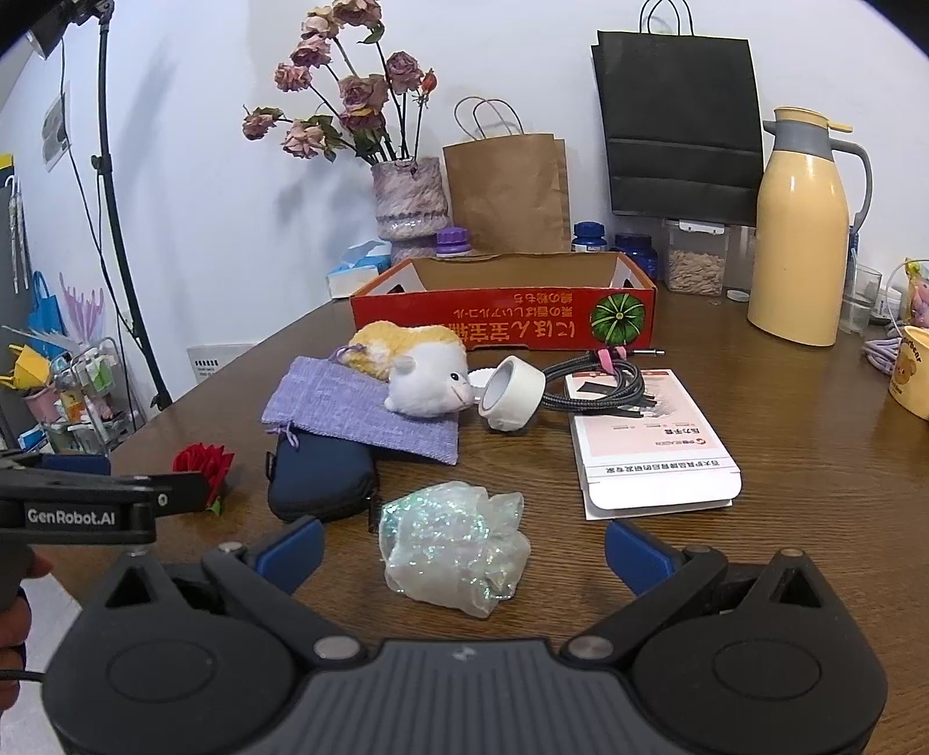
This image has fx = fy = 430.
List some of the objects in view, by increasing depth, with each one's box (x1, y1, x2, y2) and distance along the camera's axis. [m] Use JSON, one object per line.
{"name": "iridescent plastic bag", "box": [379, 481, 531, 618], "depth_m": 0.169}
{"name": "white cardboard box", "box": [566, 369, 741, 520], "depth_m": 0.238}
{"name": "red artificial rose", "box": [172, 443, 235, 509], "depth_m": 0.273}
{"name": "black coiled cable", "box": [541, 353, 645, 414], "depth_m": 0.289}
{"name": "white tape roll", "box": [478, 356, 546, 432], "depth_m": 0.294}
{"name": "plush hamster toy", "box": [339, 321, 474, 418], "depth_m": 0.301}
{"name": "purple fabric pouch", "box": [261, 357, 458, 465], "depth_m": 0.307}
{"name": "red cardboard box", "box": [351, 253, 656, 350], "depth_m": 0.412}
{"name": "black paper bag", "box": [593, 21, 763, 226], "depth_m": 0.472}
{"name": "brown paper bag", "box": [444, 116, 571, 254], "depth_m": 0.657}

